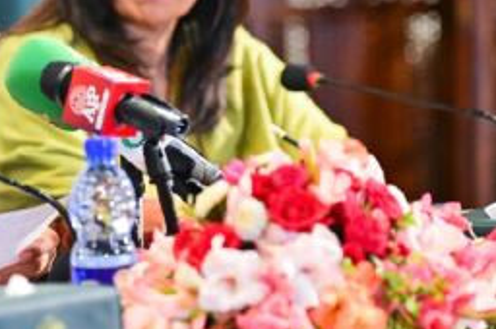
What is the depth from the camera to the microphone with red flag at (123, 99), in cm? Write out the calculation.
Opposite edges: (42, 92), (186, 117)
True size across the line of sight ≈ 16.1 cm
Apparent size = √((186 - 42)² + (117 - 92)²) = 146 px
Focal length ≈ 3770 px
Distance = focal length × true size / apparent size = 3770 × 16.1 / 146 = 415.7 cm
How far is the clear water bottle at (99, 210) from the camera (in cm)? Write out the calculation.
Opposite edges: (100, 136), (107, 285)
True size across the line of sight ≈ 17.0 cm
Apparent size = √((107 - 100)² + (285 - 136)²) = 149 px
Distance = focal length × true size / apparent size = 3770 × 17.0 / 149 = 430.1 cm
